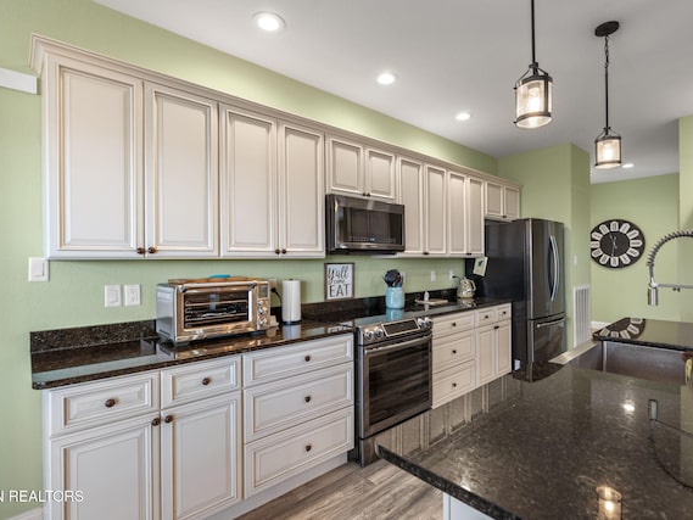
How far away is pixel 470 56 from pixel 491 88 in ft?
1.86

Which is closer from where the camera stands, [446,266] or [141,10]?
[141,10]

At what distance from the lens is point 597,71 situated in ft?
8.81

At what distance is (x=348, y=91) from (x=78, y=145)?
201cm

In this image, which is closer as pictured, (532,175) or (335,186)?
(335,186)

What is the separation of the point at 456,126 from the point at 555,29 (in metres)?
1.65

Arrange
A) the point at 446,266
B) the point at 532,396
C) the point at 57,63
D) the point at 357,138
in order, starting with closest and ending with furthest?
the point at 532,396 → the point at 57,63 → the point at 357,138 → the point at 446,266

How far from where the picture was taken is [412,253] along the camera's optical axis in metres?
3.39

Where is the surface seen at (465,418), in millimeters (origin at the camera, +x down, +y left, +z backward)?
(407, -308, -939)

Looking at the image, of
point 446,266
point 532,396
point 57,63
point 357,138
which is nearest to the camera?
point 532,396

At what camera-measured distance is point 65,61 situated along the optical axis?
1.79 metres

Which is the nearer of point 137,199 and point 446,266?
point 137,199

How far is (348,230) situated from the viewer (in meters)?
2.84

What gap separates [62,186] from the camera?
1786 mm

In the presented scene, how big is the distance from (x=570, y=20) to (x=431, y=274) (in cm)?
249

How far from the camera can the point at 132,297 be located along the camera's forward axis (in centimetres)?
216

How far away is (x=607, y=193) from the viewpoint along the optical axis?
21.4ft

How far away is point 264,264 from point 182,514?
149 centimetres

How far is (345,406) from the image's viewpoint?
242 centimetres

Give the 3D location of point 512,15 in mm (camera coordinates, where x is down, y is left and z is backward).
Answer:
(-1419, -963, -2107)

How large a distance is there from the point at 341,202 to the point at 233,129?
0.90 m

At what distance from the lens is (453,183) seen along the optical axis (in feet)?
12.6

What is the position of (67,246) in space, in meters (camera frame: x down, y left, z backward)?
(-0.06, 1.30, -1.79)
